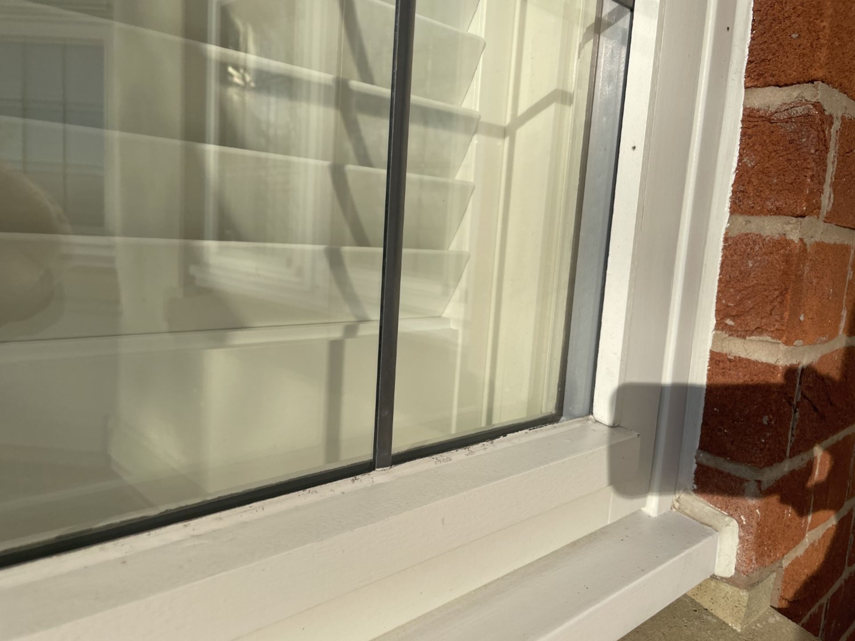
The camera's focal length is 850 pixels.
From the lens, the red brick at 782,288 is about 0.533m away.
